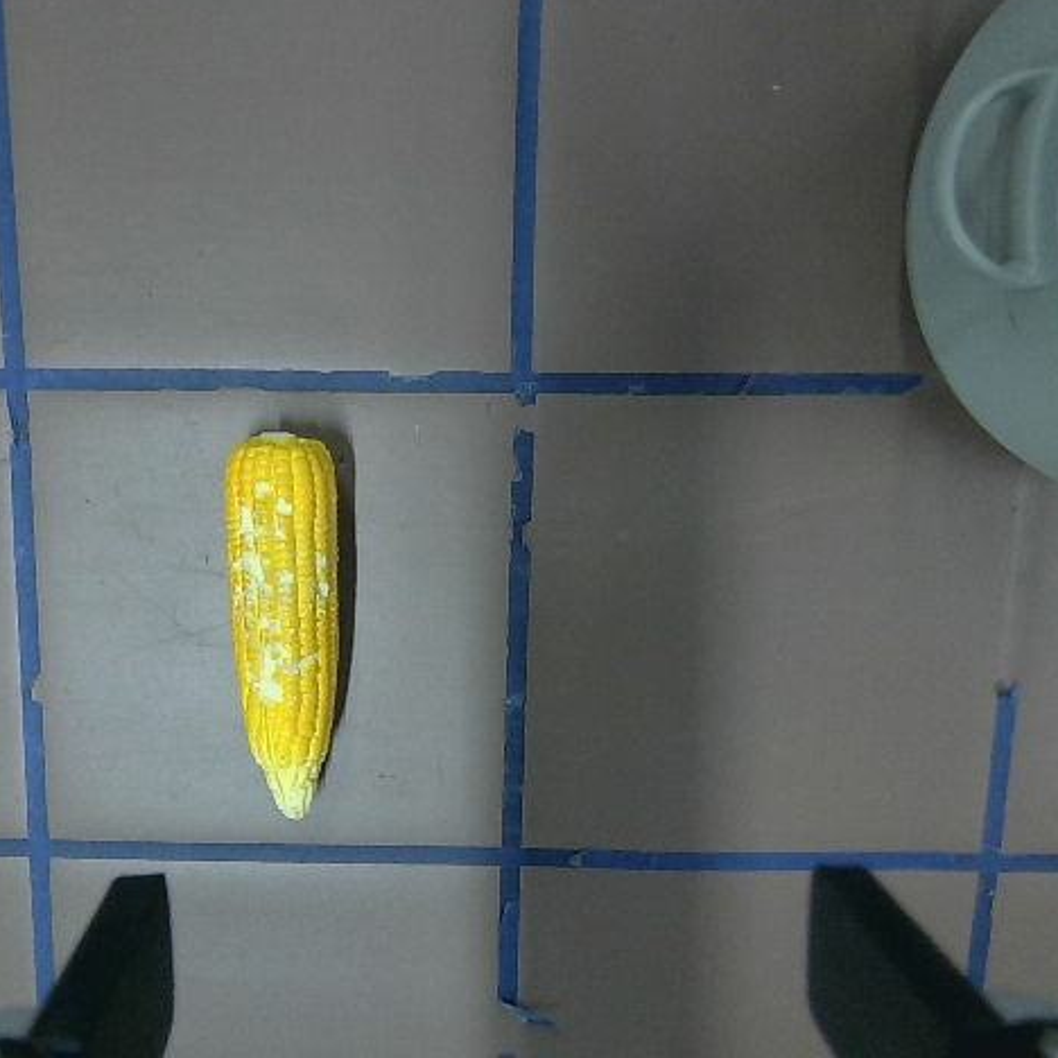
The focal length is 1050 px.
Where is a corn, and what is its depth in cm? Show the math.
Position in the image: (281, 471)
Endpoints: (280, 432), (287, 816)
Apparent size = sqrt((287 - 280)^2 + (816 - 432)^2) = 384 px
True size: about 18.7 cm
Depth = focal length * true size / apparent size = 1050 * 18.7 / 384 = 51.1 cm
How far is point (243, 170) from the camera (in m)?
0.478
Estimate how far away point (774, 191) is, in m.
0.474
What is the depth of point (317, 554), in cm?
47.9
